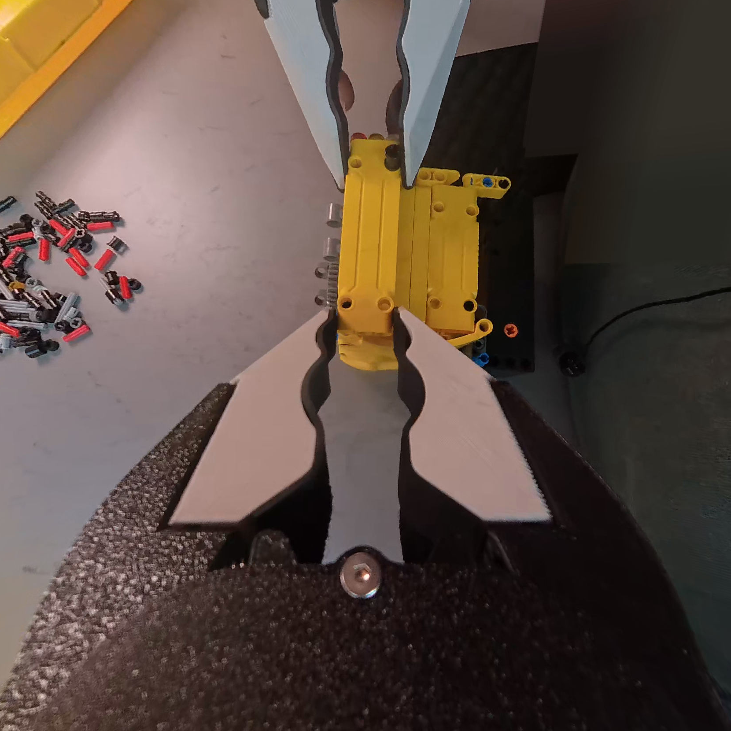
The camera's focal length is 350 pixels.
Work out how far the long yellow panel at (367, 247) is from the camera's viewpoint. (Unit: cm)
14.8 centimeters.

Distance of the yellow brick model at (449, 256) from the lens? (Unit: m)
0.167 meters.

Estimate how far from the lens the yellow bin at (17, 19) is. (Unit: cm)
22.8 centimeters.

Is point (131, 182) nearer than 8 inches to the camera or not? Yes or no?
No.

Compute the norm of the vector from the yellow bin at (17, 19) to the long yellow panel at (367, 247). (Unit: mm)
301 millimeters.

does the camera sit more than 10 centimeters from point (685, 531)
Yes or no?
Yes.

